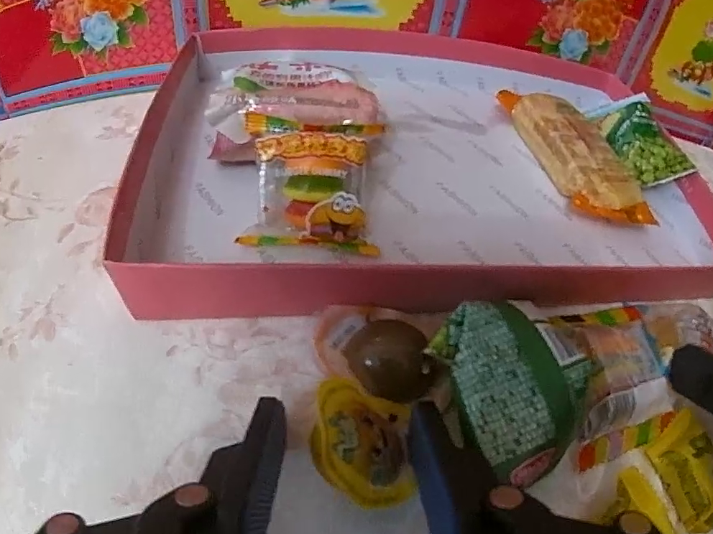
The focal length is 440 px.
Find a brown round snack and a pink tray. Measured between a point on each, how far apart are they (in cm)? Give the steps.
Brown round snack: at (386, 359), depth ≈ 12.6 cm
Pink tray: at (420, 287), depth ≈ 13.6 cm
Difference in the image plane ≈ 2.4 cm
Depth difference = 13.6 − 12.6 = 1.0 cm
Total distance = √(difference in the image plane² + depth difference²) = √(2.4² + 1.0²) = 2.6 cm
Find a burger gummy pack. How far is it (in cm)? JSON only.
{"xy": [314, 190], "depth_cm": 15.1}
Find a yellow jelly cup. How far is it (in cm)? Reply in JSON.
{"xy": [361, 444], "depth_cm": 10.9}
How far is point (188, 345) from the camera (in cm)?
14.0
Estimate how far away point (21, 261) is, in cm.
15.2
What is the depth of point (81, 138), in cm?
19.9
